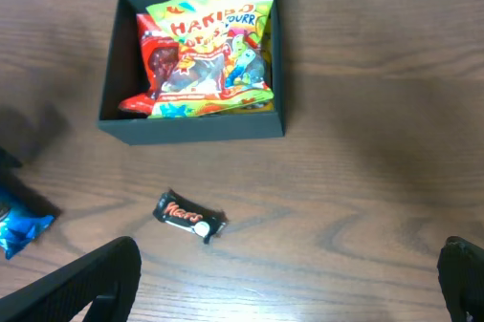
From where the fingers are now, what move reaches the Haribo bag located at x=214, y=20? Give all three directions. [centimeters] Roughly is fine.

8 cm to the left, 6 cm up and 31 cm forward

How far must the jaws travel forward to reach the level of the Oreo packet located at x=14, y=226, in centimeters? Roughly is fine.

20 cm

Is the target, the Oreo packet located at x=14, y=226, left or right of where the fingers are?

Left

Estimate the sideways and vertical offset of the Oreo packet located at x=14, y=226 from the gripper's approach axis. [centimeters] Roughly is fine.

31 cm to the left and 15 cm down

